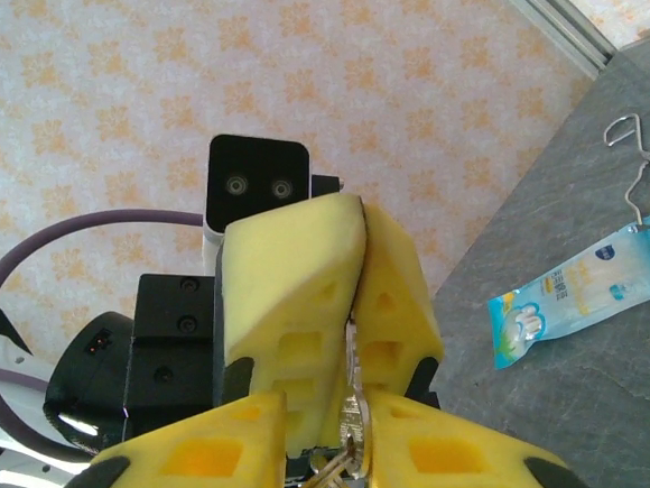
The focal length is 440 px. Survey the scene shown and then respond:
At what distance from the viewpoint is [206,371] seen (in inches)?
5.48

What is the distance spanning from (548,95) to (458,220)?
0.816ft

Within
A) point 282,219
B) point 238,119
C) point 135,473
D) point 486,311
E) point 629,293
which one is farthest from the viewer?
point 238,119

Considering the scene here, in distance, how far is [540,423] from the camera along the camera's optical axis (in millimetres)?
351

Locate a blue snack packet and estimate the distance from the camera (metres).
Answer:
(588, 296), 0.375 metres

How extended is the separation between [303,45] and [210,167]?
1.812 ft

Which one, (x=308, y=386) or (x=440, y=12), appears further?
(x=440, y=12)

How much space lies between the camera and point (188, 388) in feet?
0.442

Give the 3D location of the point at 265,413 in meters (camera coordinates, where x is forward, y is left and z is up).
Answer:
(0.078, 0.011, -0.030)

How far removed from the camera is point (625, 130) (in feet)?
1.626

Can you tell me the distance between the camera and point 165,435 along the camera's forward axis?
0.230ft

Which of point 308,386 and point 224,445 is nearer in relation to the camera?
point 224,445

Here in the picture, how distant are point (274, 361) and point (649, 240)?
0.398 m

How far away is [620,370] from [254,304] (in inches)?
13.43

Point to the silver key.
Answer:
[351,401]

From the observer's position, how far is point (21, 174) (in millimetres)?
631

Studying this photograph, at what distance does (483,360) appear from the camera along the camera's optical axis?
460mm

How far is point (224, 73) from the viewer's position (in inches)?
25.46

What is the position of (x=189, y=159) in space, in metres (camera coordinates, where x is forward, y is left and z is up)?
(0.656, 0.203, 0.126)
